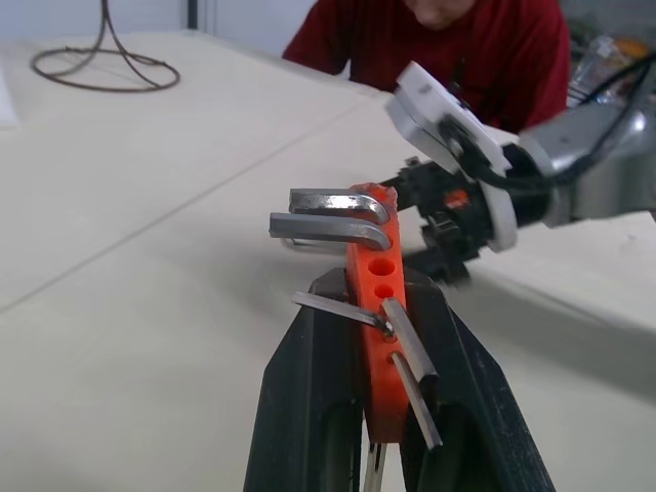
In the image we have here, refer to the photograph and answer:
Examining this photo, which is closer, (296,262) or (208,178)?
(296,262)

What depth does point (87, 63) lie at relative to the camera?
47.3cm

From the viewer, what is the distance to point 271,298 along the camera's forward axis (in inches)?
8.93

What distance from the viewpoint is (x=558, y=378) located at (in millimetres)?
223

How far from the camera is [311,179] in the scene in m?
0.36

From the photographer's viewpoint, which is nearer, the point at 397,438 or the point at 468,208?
the point at 397,438

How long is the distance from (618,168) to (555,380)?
4.59 inches

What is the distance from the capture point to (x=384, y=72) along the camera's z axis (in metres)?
0.81

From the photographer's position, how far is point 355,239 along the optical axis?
0.255 feet

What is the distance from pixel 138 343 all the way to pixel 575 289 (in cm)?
29.8

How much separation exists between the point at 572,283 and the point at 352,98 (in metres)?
0.43

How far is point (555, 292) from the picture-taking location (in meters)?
0.29

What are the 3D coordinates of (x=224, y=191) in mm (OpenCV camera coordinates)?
(-80, -44, 313)

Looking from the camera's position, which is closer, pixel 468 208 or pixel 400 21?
pixel 468 208

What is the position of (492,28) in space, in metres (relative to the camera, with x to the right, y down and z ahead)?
(0.292, -0.392, 0.716)

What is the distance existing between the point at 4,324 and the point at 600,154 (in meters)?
0.29

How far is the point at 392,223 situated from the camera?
8.4cm

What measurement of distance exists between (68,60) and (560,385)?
1.898 feet

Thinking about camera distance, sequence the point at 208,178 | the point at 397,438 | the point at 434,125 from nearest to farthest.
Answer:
1. the point at 397,438
2. the point at 434,125
3. the point at 208,178

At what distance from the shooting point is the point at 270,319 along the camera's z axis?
215 millimetres

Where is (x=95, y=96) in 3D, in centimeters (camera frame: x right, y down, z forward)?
(-23.6, -15.3, 40.6)

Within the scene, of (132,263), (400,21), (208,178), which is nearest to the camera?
(132,263)
